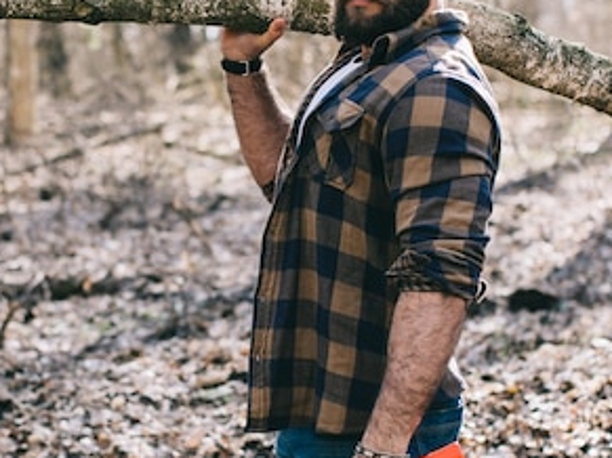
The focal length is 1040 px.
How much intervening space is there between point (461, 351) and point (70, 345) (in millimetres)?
2498

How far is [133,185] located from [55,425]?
5793 millimetres

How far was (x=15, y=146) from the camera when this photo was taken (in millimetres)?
13278

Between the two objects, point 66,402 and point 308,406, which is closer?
point 308,406

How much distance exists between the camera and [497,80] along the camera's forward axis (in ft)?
49.9

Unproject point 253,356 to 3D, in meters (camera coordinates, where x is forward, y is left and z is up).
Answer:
(2.80, 0.14, -0.34)

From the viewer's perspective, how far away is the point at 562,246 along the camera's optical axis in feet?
28.1

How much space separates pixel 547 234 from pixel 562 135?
4913mm

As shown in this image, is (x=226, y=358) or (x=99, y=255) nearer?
(x=226, y=358)

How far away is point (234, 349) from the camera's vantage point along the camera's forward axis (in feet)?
21.4

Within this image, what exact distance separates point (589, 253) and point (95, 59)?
18.1 meters

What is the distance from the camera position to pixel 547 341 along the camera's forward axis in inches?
253

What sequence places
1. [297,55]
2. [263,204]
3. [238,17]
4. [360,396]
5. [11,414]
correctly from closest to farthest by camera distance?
[360,396]
[238,17]
[11,414]
[263,204]
[297,55]

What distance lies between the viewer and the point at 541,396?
565cm

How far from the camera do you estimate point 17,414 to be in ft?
18.4

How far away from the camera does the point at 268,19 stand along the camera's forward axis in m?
3.44

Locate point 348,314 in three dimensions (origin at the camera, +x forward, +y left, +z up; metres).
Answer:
(2.65, -0.10, -0.22)

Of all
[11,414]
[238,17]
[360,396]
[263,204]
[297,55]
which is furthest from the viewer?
[297,55]

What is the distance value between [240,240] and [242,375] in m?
3.29

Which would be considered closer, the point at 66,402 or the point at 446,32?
the point at 446,32

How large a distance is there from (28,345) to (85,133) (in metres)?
7.85

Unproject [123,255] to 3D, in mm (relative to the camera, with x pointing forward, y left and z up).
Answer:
(8781, 1568, -226)

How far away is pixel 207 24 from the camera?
3520 mm
